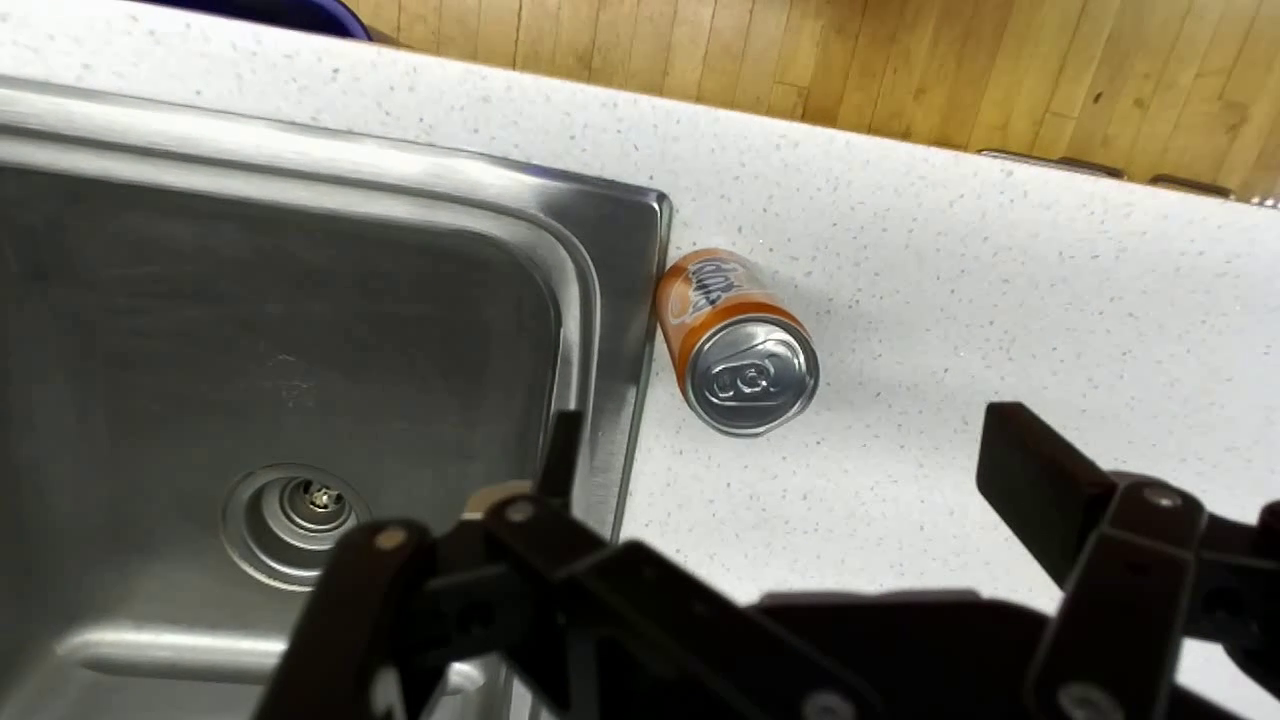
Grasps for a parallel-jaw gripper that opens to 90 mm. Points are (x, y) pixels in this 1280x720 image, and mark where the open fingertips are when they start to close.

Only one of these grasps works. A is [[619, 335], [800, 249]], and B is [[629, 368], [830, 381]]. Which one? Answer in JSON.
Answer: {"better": "B", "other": "slips"}

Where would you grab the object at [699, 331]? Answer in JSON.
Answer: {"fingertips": [[655, 385], [818, 308]]}

